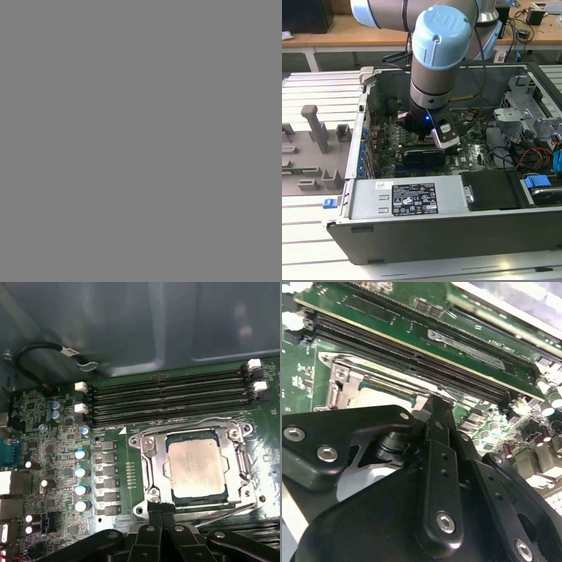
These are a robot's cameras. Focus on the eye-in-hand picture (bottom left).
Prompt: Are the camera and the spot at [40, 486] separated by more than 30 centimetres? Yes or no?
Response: No.

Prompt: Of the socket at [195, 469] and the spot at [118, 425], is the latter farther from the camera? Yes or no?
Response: Yes.

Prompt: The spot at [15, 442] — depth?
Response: 21.0 centimetres.

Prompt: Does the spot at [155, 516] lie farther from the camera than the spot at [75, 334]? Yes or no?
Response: No.

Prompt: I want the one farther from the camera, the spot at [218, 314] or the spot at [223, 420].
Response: The spot at [223, 420].

